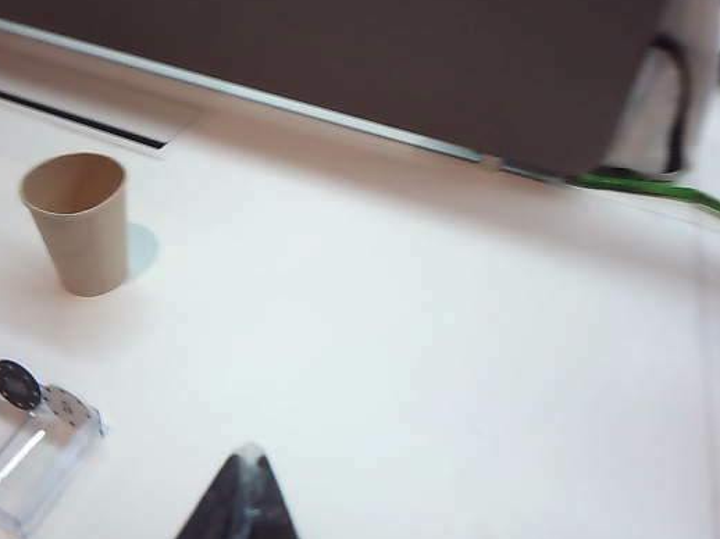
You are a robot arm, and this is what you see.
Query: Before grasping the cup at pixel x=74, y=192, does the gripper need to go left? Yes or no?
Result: Yes.
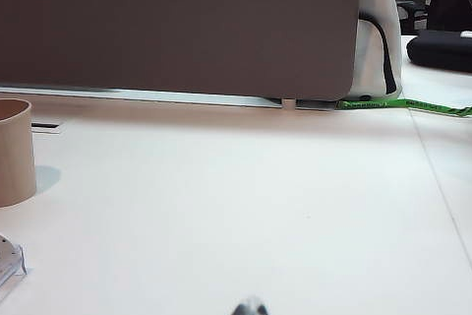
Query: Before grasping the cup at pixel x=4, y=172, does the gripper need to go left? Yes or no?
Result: Yes.
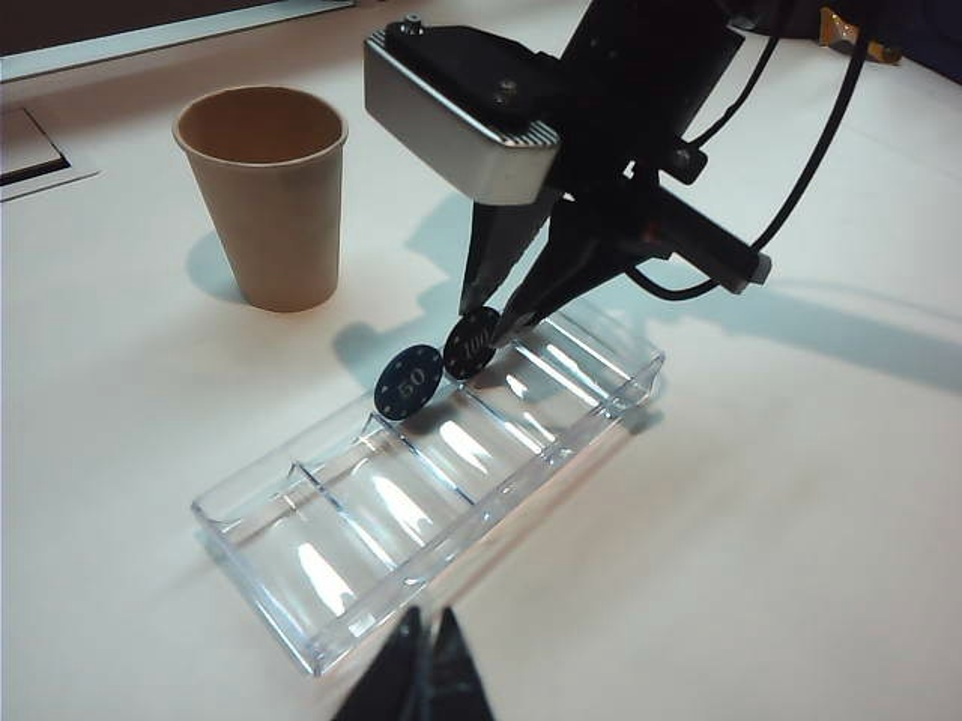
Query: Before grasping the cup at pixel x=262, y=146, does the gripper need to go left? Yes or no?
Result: Yes.
